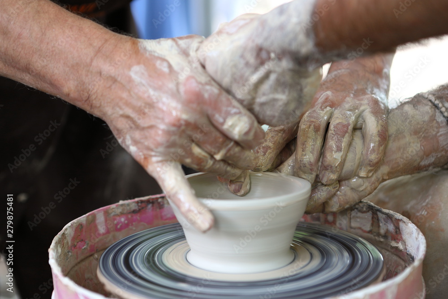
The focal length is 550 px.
the clay bowl on wheel @ (247, 223) real width:
10 cm.
the clay bowl on wheel @ (247, 223) distance from lens:
42 cm.
